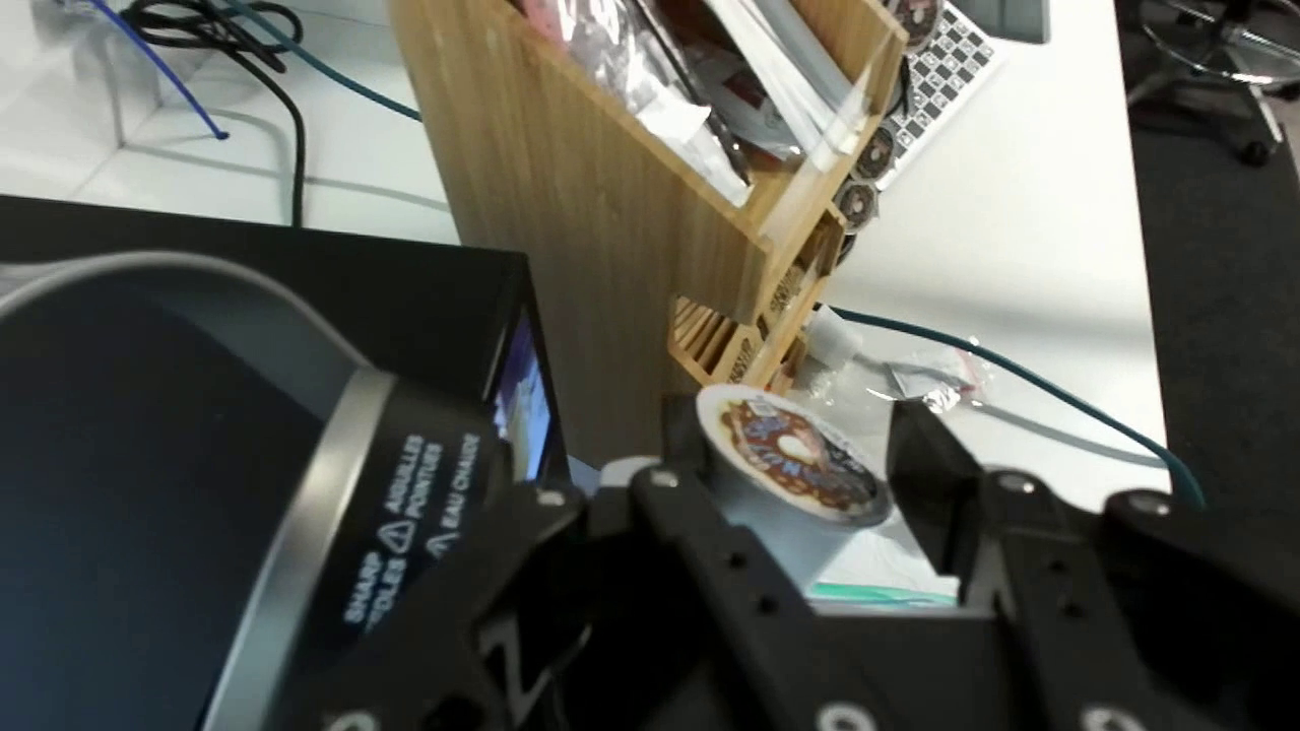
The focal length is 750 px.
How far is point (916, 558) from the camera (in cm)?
55.6
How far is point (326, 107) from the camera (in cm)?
84.1
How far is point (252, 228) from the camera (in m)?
0.29
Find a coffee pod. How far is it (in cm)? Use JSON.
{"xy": [796, 488], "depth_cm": 14.9}
